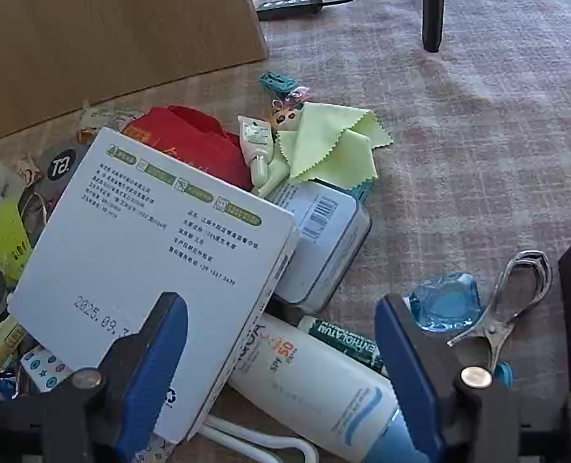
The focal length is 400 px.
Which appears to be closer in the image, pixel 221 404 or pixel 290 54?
pixel 221 404

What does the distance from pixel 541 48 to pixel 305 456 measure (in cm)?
35.1

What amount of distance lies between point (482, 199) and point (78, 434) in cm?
24.3

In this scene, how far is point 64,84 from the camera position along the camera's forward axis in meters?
0.36

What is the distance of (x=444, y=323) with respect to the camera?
0.653ft

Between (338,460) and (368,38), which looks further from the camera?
(368,38)

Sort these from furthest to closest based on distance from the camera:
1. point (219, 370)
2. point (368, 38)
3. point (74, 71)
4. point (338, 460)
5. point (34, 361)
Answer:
point (74, 71)
point (368, 38)
point (34, 361)
point (338, 460)
point (219, 370)

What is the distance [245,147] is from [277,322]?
4.38 inches

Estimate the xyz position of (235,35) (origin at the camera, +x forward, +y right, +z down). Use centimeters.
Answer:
(31.7, -4.4, -17.0)

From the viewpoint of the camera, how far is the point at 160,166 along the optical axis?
189 mm

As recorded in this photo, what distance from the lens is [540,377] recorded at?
0.18 m

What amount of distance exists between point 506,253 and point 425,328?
6.9 cm

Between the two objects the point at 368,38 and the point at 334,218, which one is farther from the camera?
the point at 368,38

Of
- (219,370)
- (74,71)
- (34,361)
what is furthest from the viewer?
(74,71)

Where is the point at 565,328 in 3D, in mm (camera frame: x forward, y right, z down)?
(186, 160, 59)

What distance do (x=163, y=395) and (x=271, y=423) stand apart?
5.39 inches

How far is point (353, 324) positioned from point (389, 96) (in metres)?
0.17

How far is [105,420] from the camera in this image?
70mm

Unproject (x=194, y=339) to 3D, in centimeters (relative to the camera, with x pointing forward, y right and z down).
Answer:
(17.0, -4.0, 4.8)

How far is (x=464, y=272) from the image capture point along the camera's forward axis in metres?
0.22

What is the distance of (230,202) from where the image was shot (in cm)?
18.0

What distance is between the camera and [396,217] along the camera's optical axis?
241 millimetres

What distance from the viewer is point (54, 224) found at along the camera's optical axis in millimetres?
191
